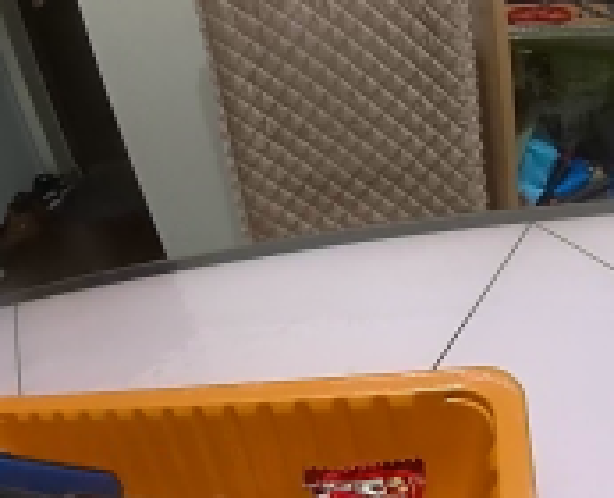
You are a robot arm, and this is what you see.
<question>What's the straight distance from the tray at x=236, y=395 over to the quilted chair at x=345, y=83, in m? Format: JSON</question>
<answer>{"estimate_m": 0.818}</answer>
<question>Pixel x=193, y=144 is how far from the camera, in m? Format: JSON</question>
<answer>{"estimate_m": 1.351}</answer>
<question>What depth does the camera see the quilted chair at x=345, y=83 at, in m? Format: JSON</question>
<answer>{"estimate_m": 0.991}</answer>
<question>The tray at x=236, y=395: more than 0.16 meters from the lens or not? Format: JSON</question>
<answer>{"estimate": true}</answer>
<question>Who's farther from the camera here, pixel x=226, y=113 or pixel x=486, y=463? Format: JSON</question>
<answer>{"estimate": "pixel x=226, y=113"}</answer>
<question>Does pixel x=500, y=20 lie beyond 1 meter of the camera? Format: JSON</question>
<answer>{"estimate": false}</answer>
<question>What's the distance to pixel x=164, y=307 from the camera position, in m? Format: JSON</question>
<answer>{"estimate_m": 0.453}</answer>
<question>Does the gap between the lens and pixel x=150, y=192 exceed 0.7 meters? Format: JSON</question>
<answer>{"estimate": true}</answer>
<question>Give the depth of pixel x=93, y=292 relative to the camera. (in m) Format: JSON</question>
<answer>{"estimate_m": 0.502}</answer>
